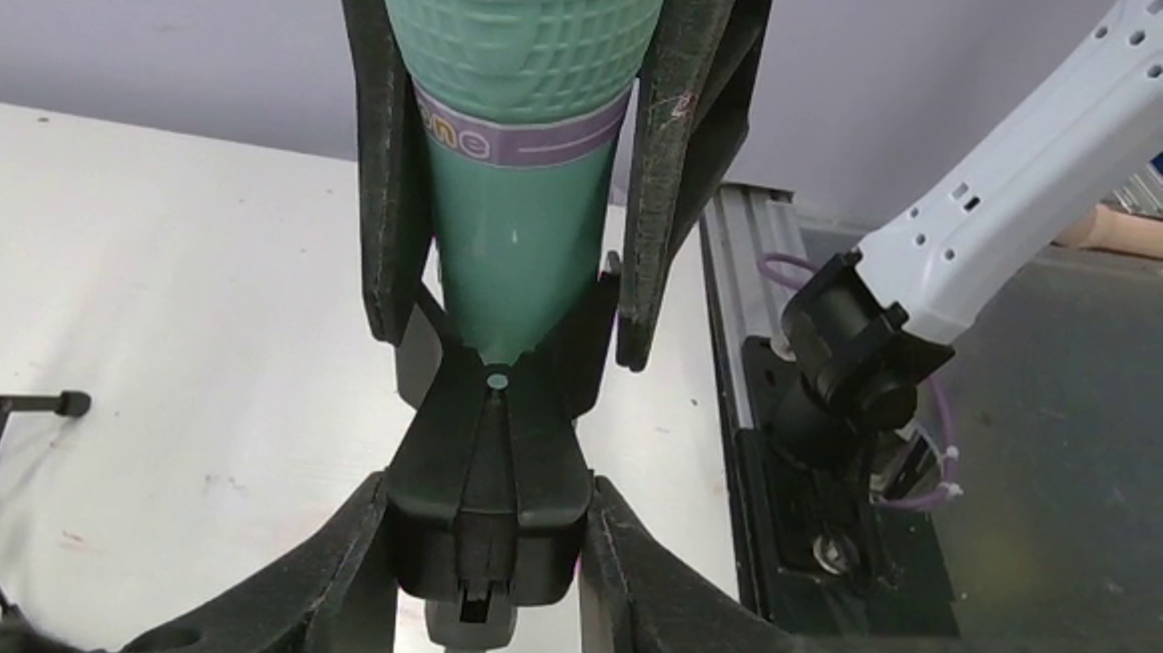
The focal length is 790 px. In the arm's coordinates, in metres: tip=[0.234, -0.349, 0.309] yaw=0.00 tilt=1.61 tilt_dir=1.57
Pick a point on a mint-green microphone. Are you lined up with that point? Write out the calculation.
Mint-green microphone: pixel (520, 10)
Spot straight below the gripper: (495, 497)
Offset right in the image ≈ -0.006 m (measured in the arm's xy plane; from this camera angle, the point appears right of the landing spot)
Offset up in the image ≈ 0.021 m
Image right, in the arm's axes = (cos(yaw), sin(yaw)) = (cos(0.00), sin(0.00)) = (1.000, 0.000)
Image up, in the arm's axes = (-sin(yaw), cos(yaw)) = (0.000, 1.000)
Move = offset right × image right + offset up × image up = -0.006 × (1.000, 0.000) + 0.021 × (0.000, 1.000) = (-0.006, 0.021) m
Target = tip + move = (0.234, -0.349) + (-0.006, 0.021) = (0.228, -0.328) m
Distance to move = √((-0.006)² + 0.021²) = 0.022 m
Lined up (within 0.02 m)? 0.022 ≥ 0.02, so no
